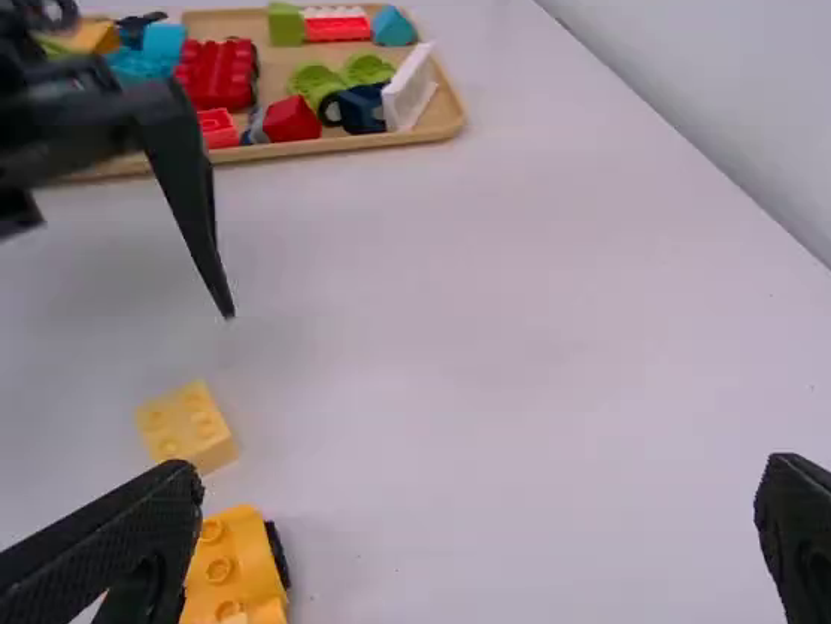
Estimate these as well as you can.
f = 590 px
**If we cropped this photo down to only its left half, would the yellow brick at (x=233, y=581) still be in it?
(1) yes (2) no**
1

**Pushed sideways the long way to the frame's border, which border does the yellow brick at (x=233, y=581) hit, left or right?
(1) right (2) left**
1

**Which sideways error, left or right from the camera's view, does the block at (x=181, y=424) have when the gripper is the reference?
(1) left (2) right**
1

